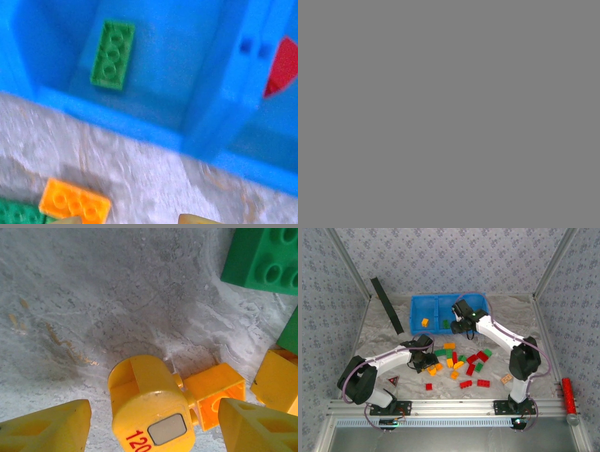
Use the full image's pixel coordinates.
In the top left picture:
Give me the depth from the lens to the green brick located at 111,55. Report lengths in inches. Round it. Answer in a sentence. From the viewpoint of this photo, the green brick located at 111,55 is 9 inches away.
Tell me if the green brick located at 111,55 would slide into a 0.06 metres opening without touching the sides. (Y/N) Y.
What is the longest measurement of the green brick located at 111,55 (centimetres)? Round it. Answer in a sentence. Lengthwise, the green brick located at 111,55 comes in at around 7 centimetres.
